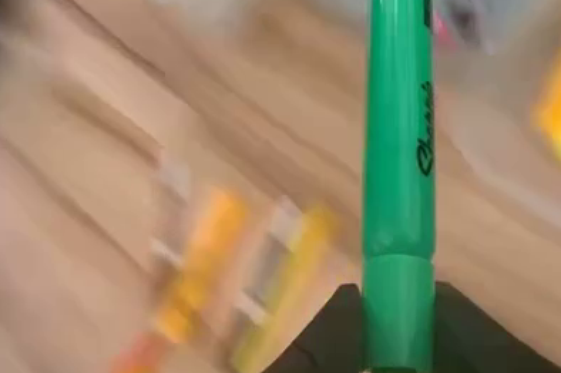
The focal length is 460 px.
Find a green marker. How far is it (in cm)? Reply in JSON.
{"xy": [397, 168], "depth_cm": 10.4}
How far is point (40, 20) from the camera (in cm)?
47.8
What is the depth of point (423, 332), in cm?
8.9
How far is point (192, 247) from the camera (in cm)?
37.3
